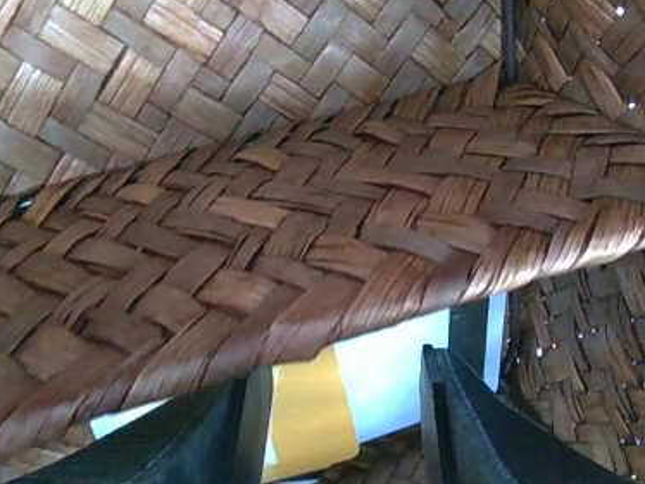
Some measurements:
point (592, 278) distance to camera: 6.8 inches
depth of point (178, 340): 4.2 inches
shallower of point (335, 269) and point (304, 78): point (335, 269)
